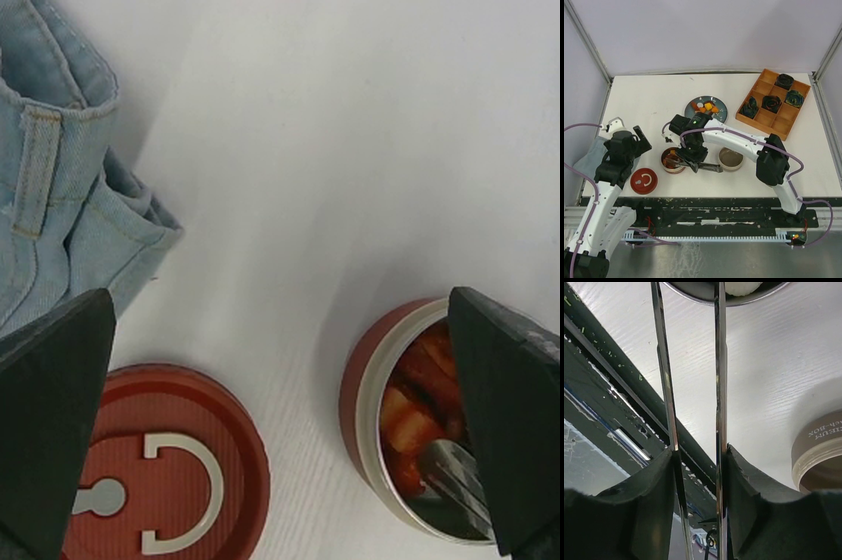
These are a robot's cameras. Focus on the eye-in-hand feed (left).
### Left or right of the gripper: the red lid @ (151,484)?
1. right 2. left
2

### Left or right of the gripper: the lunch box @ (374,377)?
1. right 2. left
1

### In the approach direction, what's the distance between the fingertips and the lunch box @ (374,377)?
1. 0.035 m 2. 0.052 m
1

